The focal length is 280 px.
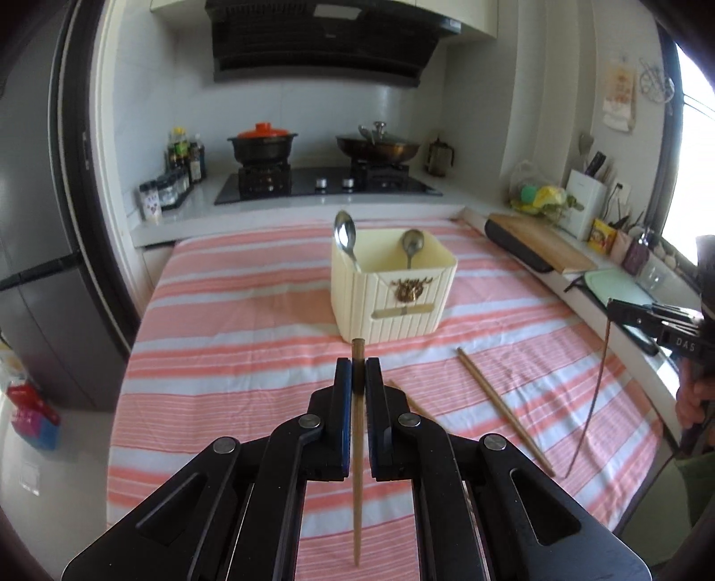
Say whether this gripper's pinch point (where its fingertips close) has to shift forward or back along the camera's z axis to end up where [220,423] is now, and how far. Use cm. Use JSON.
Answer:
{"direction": "forward", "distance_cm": 14.0}

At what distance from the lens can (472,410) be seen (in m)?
0.31

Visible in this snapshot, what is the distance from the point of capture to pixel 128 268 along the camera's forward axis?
553 mm

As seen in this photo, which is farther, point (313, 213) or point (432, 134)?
point (432, 134)

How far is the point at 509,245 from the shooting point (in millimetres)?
661

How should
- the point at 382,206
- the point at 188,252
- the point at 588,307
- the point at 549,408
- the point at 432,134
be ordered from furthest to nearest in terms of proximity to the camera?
the point at 432,134 → the point at 382,206 → the point at 188,252 → the point at 588,307 → the point at 549,408

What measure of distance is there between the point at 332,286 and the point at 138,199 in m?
0.67

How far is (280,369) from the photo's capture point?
34.7 centimetres

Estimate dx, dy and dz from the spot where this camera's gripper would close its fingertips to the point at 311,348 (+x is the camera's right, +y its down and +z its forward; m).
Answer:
(-0.061, 0.039, 0.249)

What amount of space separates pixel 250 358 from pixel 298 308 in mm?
124

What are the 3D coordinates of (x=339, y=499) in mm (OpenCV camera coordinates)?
(-15, 203, 220)

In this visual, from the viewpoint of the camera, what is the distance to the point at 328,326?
420 millimetres

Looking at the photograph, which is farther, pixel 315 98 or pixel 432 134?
pixel 432 134

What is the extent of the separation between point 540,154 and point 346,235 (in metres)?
1.00

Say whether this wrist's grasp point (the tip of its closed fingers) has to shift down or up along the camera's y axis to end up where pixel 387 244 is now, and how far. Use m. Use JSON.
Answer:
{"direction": "up", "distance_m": 0.119}

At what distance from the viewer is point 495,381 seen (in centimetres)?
35.0

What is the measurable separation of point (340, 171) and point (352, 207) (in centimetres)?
41.7

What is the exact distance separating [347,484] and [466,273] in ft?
1.60

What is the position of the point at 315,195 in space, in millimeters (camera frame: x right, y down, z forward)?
(-117, -296, 769)

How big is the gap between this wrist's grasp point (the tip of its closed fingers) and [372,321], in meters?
0.24

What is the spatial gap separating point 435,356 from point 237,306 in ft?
1.07

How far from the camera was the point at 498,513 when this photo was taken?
3.9 centimetres

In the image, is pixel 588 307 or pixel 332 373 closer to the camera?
pixel 332 373

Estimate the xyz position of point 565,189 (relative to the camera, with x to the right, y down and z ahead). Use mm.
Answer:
(827, -418, 793)

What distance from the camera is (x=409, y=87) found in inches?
40.16

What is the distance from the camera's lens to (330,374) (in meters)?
0.35

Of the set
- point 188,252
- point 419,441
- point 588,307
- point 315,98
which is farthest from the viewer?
point 315,98
